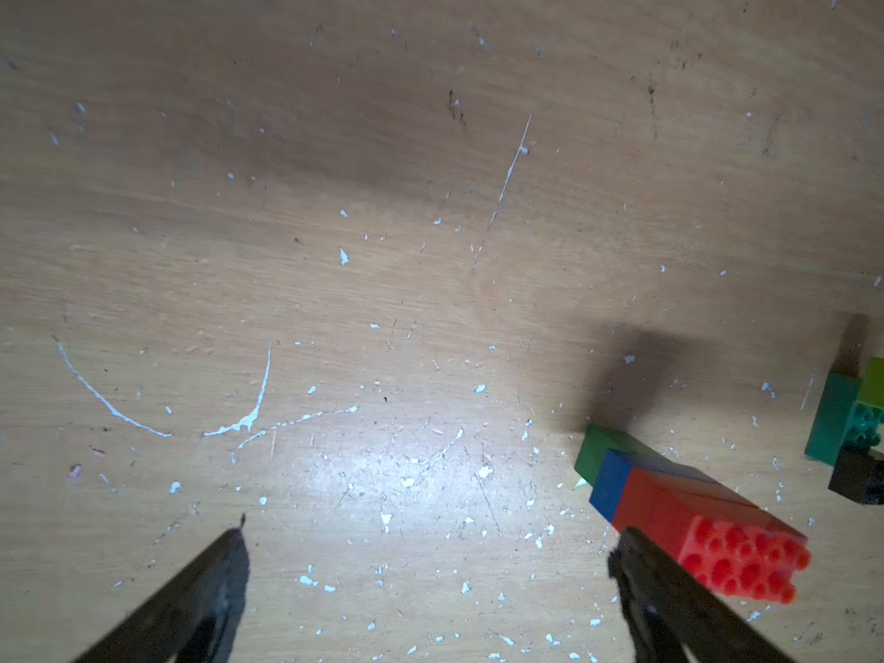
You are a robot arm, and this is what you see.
Operator: In which direction and by how much should the end effector translate sideways to align with the long teal brick at (835, 421)? Roughly is fine. Write numbers in words.
Robot: thirty centimetres right
Operator: What is the projected distance from the fingertips to the long teal brick at (835, 421) along the approach direction? Roughly is fine. Write numbers in words.
Robot: fifteen centimetres
